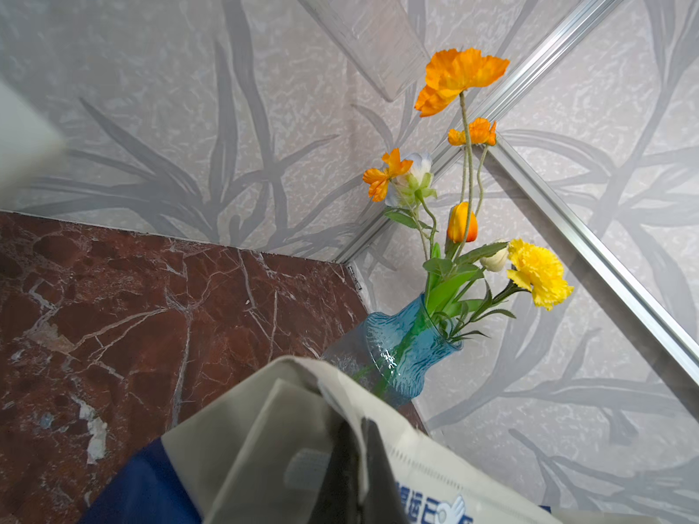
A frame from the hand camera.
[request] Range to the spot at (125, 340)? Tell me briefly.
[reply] Relative to the camera, the spot at (125, 340) sits at a depth of 11.8 in.
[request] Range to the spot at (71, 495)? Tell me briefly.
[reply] Relative to the camera, the spot at (71, 495) sits at a depth of 8.6 in.
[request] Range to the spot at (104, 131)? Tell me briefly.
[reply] Relative to the camera, the spot at (104, 131) sits at a depth of 13.0 in.
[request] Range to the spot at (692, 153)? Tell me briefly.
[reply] Relative to the camera, the spot at (692, 153) sits at a depth of 15.6 in.
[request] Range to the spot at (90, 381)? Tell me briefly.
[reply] Relative to the camera, the spot at (90, 381) sits at a depth of 10.4 in.
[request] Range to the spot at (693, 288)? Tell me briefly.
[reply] Relative to the camera, the spot at (693, 288) sits at a depth of 15.2 in.
